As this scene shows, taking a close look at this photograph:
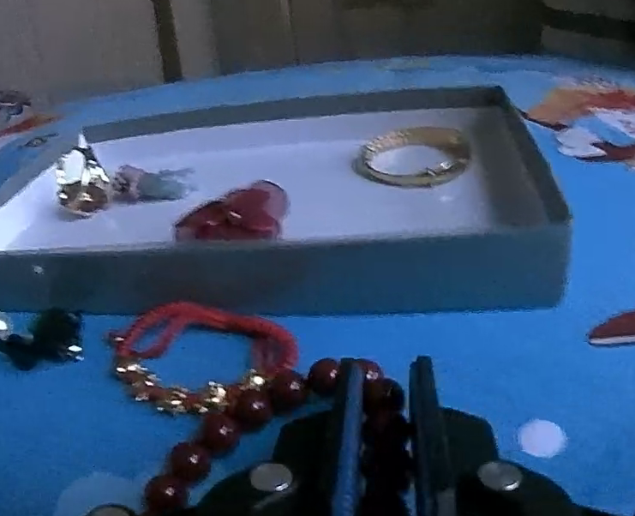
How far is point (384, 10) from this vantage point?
929mm

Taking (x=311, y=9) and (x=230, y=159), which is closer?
(x=230, y=159)

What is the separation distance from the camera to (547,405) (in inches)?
5.43

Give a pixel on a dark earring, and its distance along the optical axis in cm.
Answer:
(32, 338), 19.1 cm

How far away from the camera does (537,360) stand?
0.154 metres

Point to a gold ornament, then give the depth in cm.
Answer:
[81, 184], 28.9 cm

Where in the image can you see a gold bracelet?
(414, 158)

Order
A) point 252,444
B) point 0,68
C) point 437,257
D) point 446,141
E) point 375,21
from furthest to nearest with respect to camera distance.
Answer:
1. point 0,68
2. point 375,21
3. point 446,141
4. point 437,257
5. point 252,444

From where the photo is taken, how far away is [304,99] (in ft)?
1.060

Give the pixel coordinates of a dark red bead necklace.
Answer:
[235,428]

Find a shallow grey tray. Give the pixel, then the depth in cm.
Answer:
(249,274), 18.3 cm

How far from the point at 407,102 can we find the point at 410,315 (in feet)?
0.568

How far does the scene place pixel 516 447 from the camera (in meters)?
0.128

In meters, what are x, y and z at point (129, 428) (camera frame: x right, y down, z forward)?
(-0.061, 0.054, 0.155)

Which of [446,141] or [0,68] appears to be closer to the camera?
[446,141]

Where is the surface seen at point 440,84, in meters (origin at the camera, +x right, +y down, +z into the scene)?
(0.105, -0.152, 0.434)

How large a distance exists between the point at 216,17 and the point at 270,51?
0.440ft

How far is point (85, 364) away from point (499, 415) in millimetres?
147

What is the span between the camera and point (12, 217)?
285mm

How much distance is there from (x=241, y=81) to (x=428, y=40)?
0.559m

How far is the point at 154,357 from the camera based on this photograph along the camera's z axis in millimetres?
181

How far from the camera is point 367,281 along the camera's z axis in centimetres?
17.7
